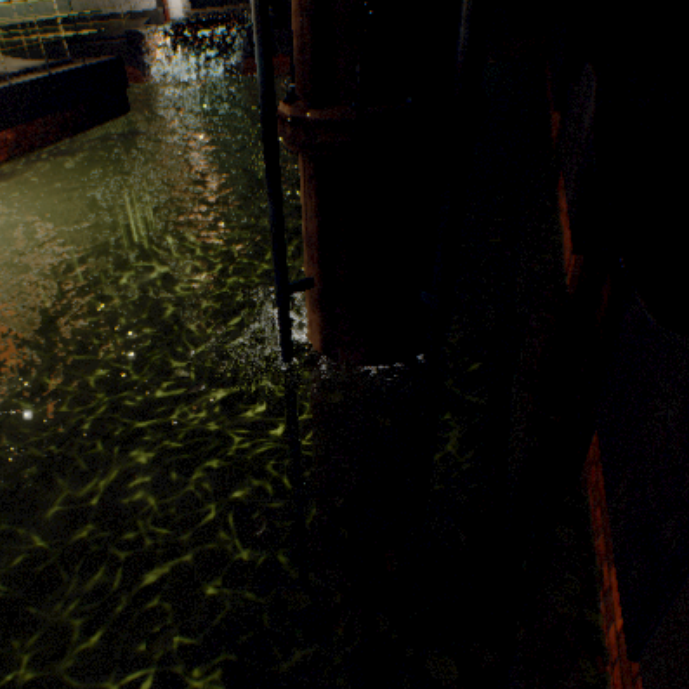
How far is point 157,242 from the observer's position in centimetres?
1576

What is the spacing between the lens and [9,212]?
1070 centimetres

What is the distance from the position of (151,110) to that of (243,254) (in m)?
7.03

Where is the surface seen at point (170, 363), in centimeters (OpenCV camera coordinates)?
(-389, 45, 1173)

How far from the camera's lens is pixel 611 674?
2.27 m

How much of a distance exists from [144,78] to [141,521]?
16237 millimetres

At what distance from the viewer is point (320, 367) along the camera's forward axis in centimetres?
445

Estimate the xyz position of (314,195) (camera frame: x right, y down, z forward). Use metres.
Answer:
(-0.24, -0.94, 3.76)

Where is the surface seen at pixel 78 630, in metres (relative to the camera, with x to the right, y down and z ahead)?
(-3.50, 3.76, 6.43)

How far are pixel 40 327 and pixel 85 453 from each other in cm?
387

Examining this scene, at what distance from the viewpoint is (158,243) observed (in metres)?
15.7

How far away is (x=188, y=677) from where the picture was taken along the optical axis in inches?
235

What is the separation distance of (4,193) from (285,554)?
8982 mm

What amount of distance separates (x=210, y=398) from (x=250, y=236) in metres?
7.98

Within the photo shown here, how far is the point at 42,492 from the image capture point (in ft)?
27.2

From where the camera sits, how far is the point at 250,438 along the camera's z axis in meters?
9.56

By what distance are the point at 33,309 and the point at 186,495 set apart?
613cm

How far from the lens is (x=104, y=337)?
12.0 m
